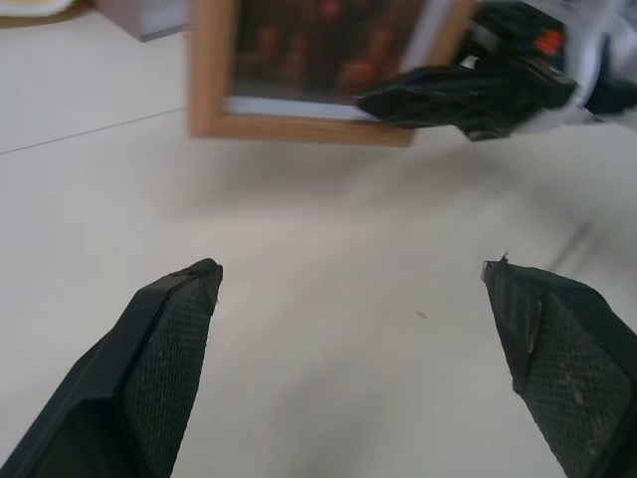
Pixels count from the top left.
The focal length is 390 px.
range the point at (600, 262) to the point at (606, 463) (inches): 11.3
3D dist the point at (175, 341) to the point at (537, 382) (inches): 2.8
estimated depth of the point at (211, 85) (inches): 6.8
